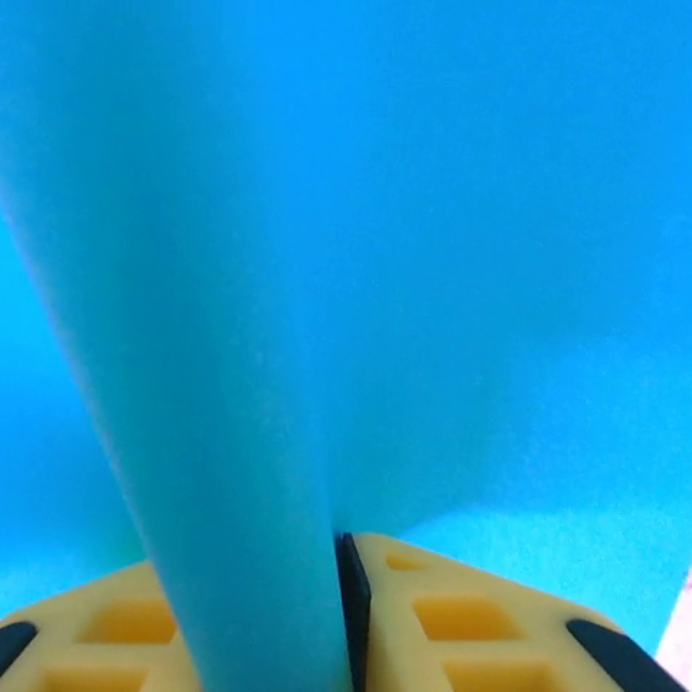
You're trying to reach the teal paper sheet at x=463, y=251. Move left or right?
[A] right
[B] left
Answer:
[A] right
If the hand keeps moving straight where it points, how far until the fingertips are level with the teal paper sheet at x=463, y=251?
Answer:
0.7 cm
